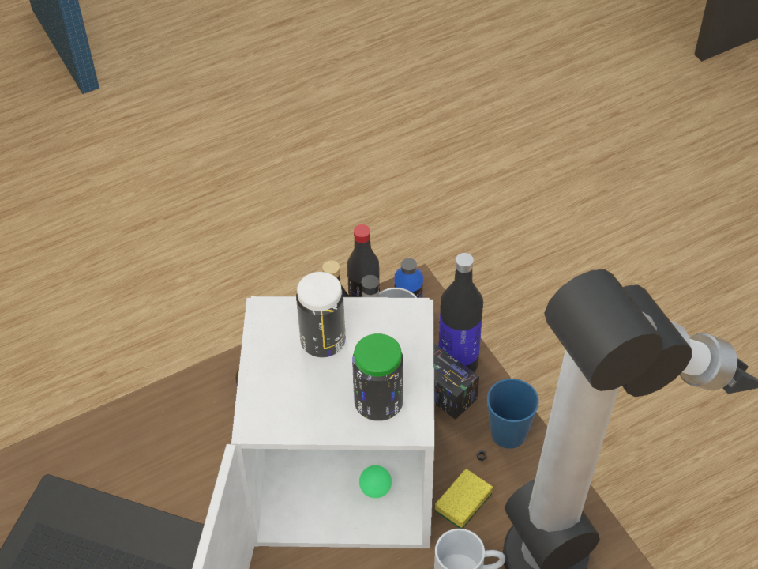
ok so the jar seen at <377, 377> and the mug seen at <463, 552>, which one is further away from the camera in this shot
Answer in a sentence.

That would be the mug.

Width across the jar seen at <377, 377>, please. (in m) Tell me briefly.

About 0.07 m, judging by the image.

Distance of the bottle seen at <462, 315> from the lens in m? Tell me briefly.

Roughly 2.27 m from the viewpoint.

